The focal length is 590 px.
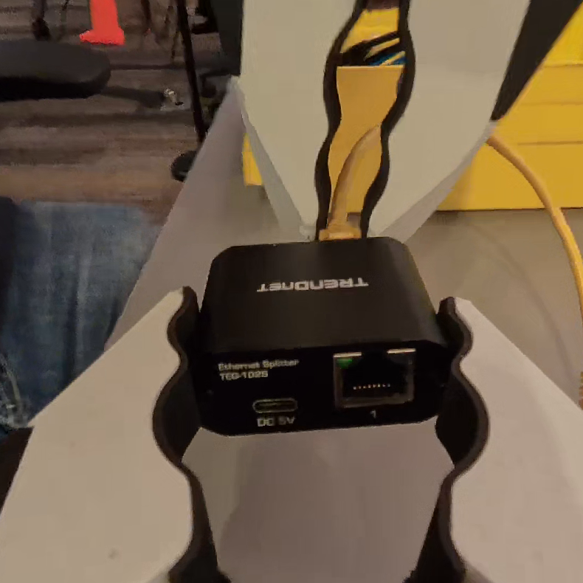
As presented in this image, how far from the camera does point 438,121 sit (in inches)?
6.02

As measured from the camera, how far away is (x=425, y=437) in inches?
10.47

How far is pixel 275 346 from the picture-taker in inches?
4.49

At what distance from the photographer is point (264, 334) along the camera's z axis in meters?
0.12

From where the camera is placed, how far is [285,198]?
0.17 m

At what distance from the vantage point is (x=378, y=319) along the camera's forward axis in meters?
0.12

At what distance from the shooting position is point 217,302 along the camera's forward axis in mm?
133

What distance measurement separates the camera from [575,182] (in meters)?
0.41

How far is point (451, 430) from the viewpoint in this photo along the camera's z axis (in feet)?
0.34
